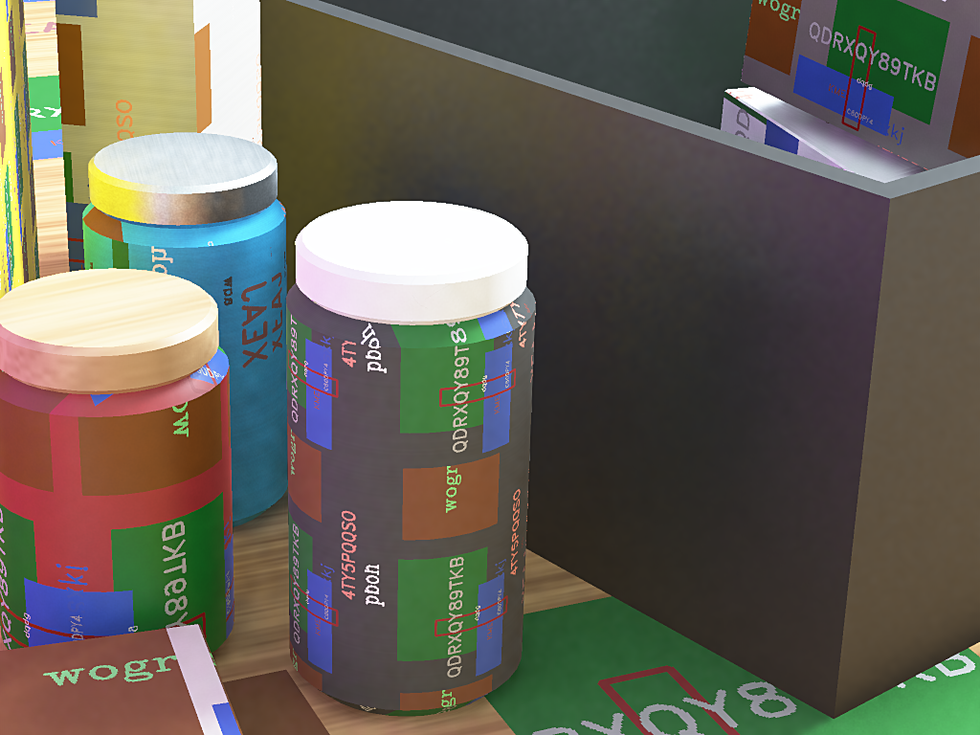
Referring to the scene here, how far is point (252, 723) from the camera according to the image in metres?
0.644

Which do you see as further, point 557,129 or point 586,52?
point 586,52

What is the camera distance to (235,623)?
69.9cm

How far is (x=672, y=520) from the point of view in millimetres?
690

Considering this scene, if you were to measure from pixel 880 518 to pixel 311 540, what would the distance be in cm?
17.2

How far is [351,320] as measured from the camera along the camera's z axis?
60.1cm

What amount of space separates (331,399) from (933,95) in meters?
0.305

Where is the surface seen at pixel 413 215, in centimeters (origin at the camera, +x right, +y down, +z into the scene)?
(-2.3, -4.6, 63.9)

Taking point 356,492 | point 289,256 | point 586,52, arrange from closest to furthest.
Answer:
point 356,492 → point 289,256 → point 586,52

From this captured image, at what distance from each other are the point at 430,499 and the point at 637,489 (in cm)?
10.7

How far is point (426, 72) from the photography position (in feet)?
2.396

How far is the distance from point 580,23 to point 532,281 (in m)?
0.219

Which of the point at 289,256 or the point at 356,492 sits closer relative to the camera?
the point at 356,492

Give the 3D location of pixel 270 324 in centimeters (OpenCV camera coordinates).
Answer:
(-7.7, -1.5, 73.8)

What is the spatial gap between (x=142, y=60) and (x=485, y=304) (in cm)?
29.4

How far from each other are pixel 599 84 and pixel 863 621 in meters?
0.341

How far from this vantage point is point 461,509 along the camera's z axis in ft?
2.034

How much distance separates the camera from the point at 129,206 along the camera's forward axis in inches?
27.84

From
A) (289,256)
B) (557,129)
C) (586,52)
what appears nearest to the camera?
(557,129)

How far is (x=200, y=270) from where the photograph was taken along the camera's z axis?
711mm

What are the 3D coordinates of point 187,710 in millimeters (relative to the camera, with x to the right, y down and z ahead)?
(-86, 97, 600)

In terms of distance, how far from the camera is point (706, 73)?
962 mm
